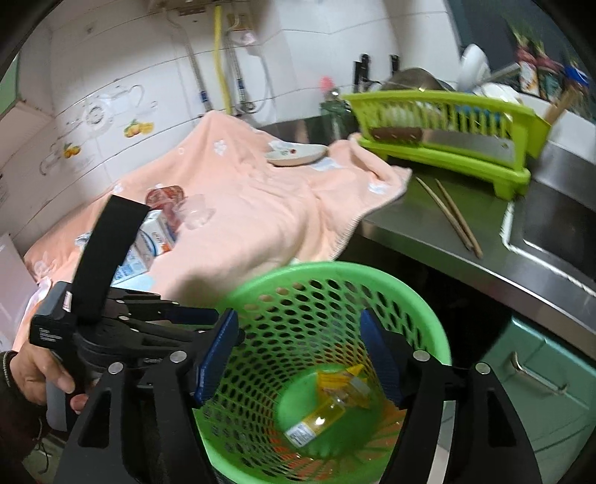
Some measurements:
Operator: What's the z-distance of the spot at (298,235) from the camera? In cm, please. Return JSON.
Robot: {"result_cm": 34}
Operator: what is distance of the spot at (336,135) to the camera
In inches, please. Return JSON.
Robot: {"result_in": 26}
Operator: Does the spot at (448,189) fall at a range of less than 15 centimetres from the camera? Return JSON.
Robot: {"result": false}
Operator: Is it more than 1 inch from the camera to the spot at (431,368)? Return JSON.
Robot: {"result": true}
